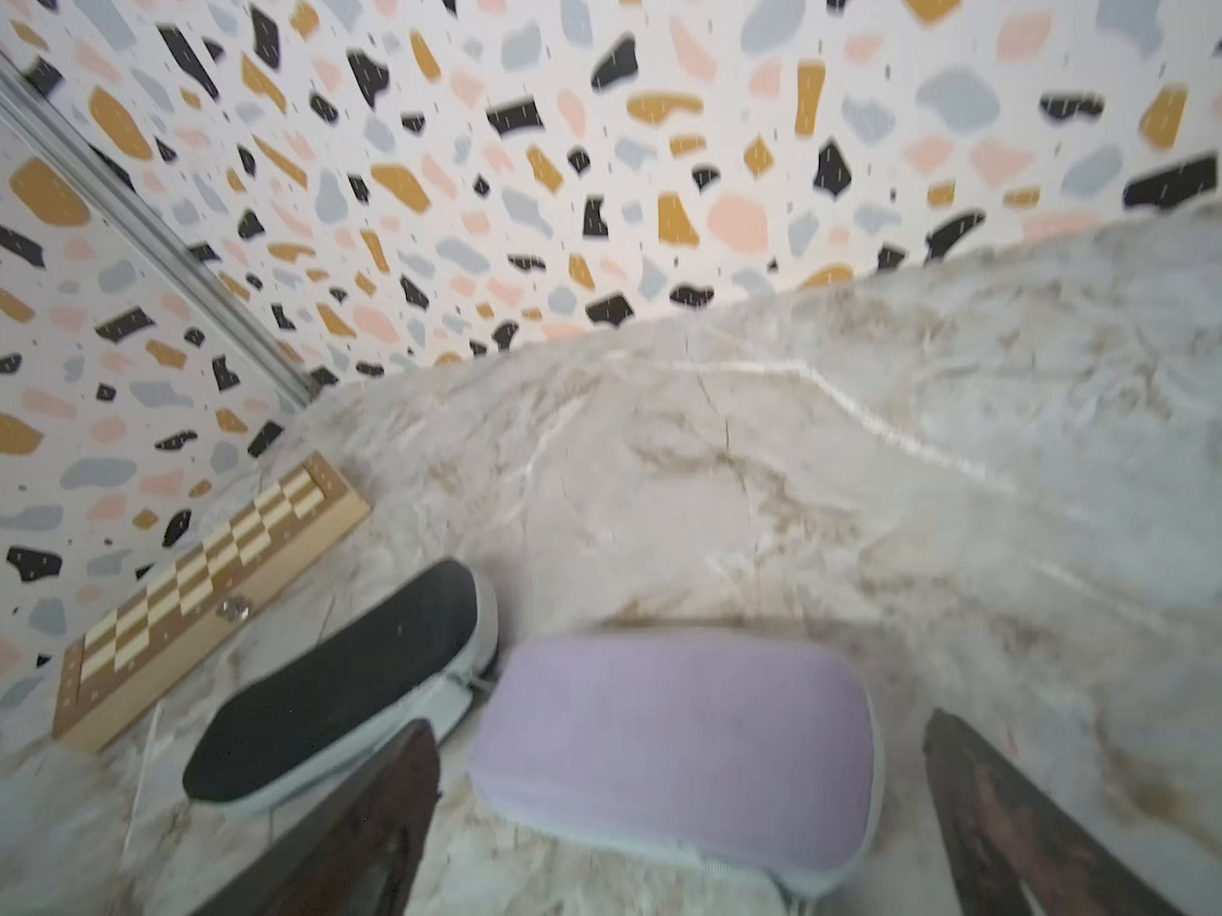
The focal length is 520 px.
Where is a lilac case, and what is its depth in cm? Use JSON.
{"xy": [687, 746], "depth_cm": 20.5}
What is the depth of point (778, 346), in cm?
43.8
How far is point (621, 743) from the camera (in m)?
0.212
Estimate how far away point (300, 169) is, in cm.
55.1
